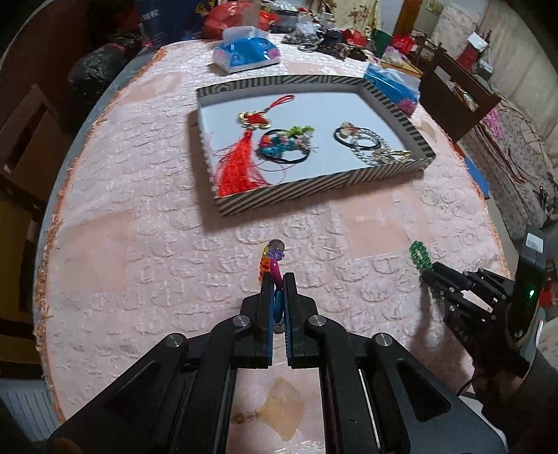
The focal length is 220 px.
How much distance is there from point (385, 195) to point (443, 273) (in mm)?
127

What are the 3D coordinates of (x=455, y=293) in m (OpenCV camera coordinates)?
(0.190, 0.068, 0.161)

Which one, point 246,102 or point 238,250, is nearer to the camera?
point 238,250

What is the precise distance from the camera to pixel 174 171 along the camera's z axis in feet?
0.811

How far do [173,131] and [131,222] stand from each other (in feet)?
0.513

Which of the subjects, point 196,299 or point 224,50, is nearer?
point 196,299

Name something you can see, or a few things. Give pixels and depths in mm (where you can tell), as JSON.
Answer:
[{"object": "striped tray", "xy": [314, 190], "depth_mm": 237}, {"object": "red tassel knot", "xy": [241, 163], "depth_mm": 250}, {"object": "multicoloured bead bracelet", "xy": [272, 258]}, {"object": "green bracelet", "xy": [418, 253]}]

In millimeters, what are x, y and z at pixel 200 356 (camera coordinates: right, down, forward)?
(-27, 46, 65)

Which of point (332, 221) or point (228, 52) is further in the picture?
point (228, 52)

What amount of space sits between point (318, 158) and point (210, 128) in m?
0.161

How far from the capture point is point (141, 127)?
0.283 m

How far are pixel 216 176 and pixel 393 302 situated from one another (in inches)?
9.65

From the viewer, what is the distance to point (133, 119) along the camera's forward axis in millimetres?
292

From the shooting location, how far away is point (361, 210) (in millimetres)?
243

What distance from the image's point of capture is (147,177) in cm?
24.1

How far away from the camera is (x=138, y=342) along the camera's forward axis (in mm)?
162

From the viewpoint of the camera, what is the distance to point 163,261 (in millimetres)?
201

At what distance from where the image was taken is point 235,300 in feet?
0.630
